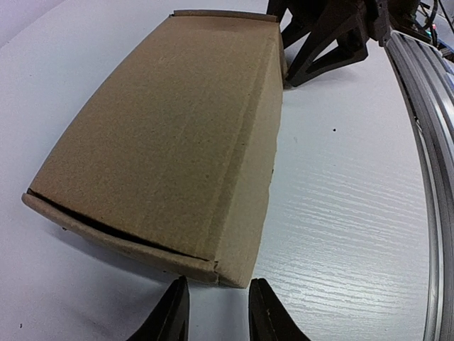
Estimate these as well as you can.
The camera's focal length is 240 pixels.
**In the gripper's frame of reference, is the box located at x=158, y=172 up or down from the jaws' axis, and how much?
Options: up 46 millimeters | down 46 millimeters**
up 46 millimeters

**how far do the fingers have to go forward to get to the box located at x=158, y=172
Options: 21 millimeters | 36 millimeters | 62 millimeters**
21 millimeters

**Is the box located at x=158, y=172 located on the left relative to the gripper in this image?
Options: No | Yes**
Yes

